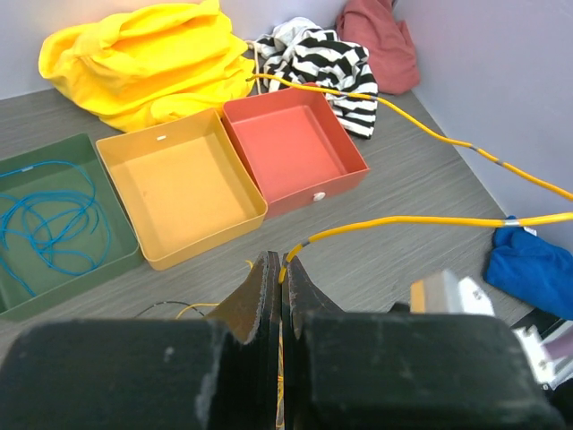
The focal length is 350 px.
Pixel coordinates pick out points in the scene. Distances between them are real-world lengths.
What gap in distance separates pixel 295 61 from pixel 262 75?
64 millimetres

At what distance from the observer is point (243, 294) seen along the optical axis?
9.3 cm

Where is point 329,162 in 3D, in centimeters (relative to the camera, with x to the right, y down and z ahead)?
(7.5, -9.8, 63.6)

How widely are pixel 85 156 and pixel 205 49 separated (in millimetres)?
248

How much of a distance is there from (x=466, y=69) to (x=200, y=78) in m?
0.507

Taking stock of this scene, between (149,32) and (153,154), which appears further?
(153,154)

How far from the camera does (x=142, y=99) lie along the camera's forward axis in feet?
1.803

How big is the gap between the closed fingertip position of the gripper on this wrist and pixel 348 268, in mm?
430

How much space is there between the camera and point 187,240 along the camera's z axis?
0.528 m

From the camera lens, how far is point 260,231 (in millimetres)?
558

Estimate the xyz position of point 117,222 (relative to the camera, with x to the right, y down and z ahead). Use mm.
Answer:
(-251, 8, 517)

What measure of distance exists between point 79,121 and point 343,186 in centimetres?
44.9

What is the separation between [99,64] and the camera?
47.9 centimetres

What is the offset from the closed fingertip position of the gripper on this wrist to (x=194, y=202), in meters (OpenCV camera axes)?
(-0.143, -0.042, 0.406)

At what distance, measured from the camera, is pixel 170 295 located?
1.618 feet

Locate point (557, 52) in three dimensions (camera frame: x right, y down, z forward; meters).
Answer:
(0.422, -0.257, 0.544)

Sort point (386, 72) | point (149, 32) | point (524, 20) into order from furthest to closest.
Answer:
point (386, 72) → point (524, 20) → point (149, 32)

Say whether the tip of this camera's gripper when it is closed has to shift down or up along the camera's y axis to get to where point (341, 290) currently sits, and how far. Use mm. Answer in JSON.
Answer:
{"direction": "down", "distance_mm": 96}

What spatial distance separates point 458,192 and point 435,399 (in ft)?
2.353

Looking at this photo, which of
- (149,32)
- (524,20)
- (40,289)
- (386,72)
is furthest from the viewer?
(386,72)

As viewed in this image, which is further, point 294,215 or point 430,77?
point 430,77

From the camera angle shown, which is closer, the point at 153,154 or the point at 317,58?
the point at 153,154

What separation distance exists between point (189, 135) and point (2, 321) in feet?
1.185

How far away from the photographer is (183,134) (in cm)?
57.3

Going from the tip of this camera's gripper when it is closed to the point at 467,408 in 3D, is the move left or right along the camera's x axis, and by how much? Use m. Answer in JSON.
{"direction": "right", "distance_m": 0.019}

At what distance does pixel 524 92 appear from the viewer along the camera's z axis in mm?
605

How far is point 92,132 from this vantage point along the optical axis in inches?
22.39
